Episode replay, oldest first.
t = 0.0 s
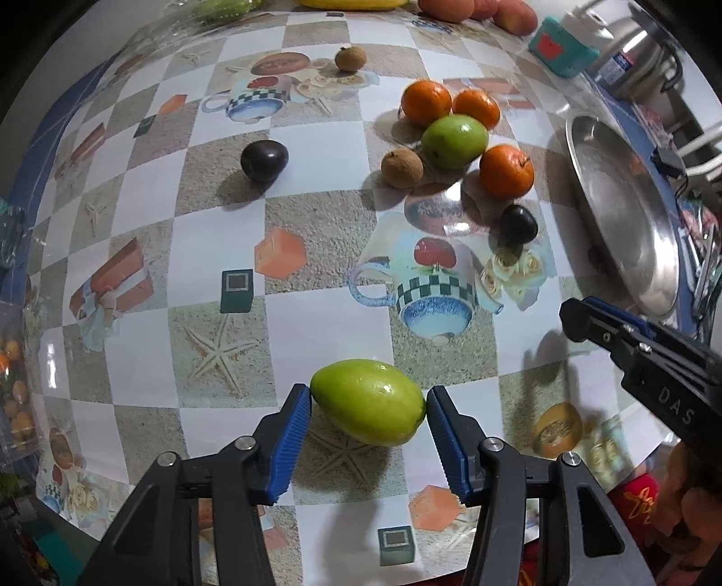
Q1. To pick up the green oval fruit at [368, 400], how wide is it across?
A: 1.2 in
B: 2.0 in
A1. B

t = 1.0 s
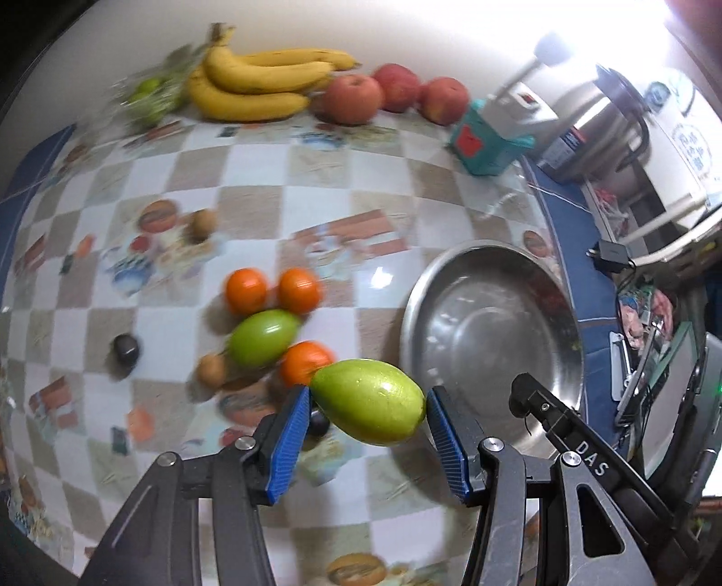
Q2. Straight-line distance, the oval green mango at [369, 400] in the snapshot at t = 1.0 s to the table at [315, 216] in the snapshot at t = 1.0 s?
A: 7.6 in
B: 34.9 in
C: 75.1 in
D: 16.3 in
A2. A

